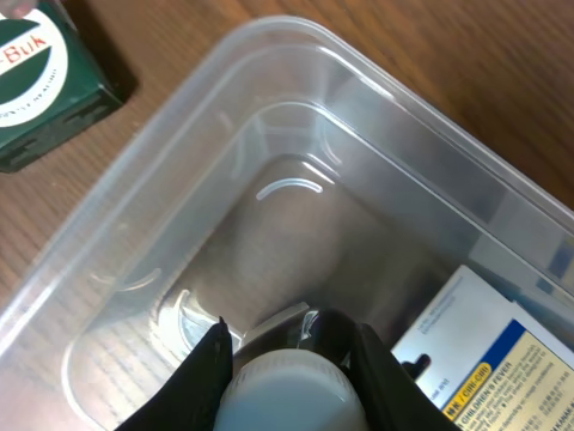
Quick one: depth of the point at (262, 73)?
Maybe 0.192m.
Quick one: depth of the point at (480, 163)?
Maybe 0.191m.
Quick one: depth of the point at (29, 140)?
Maybe 0.169m.
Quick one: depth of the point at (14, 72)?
Maybe 0.163m.
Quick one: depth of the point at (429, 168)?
Maybe 0.190m.
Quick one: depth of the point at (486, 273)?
Maybe 0.175m.
